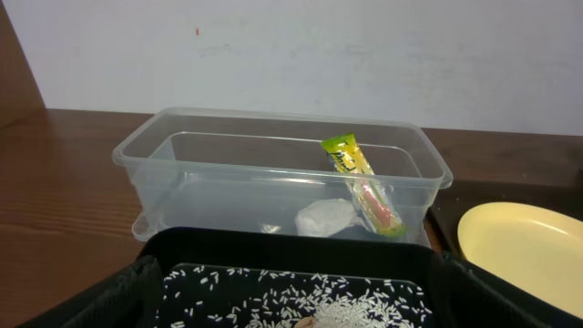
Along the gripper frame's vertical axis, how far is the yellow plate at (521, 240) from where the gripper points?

6.0 inches down

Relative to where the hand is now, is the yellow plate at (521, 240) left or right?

right

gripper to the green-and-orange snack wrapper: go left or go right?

right

